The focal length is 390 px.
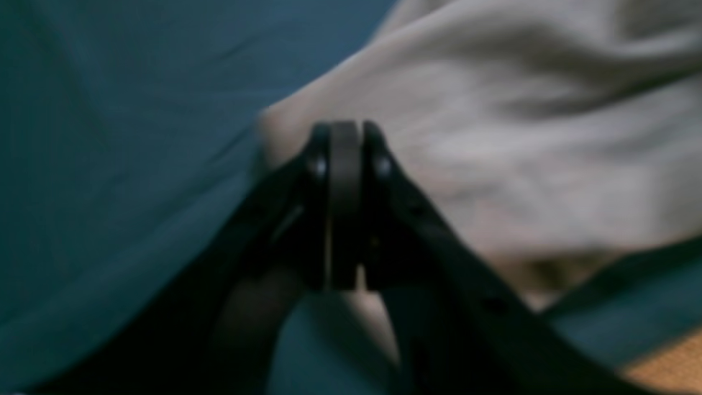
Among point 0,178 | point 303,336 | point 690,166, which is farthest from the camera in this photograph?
point 0,178

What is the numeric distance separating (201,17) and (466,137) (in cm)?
15.9

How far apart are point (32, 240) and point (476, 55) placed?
28.9 centimetres

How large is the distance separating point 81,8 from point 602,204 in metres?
0.308

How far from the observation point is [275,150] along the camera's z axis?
0.662 ft

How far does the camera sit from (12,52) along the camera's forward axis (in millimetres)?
253

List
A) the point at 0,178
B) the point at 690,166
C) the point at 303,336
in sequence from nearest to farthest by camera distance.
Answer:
the point at 690,166
the point at 303,336
the point at 0,178

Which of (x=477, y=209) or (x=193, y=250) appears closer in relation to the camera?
(x=477, y=209)

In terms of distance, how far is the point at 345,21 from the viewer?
19.3 cm

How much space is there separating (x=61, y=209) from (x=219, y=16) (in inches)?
6.20

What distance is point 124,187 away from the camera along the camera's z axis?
0.752 ft

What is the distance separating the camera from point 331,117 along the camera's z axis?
192mm

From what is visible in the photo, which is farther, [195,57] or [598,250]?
[195,57]

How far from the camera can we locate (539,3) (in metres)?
0.165

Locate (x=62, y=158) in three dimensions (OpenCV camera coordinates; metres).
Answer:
(-0.183, -0.025, 0.242)

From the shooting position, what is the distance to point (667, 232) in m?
0.154

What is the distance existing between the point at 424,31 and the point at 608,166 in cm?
9.8

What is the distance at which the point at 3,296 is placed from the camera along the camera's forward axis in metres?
0.258

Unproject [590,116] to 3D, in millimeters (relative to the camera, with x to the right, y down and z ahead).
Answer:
(101, -34, 163)

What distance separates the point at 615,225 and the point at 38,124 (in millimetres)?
328

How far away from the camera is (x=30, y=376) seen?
25.2 centimetres

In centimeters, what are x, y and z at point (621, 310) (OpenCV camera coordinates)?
(11.2, 4.6, 16.3)

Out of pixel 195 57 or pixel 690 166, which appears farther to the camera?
pixel 195 57
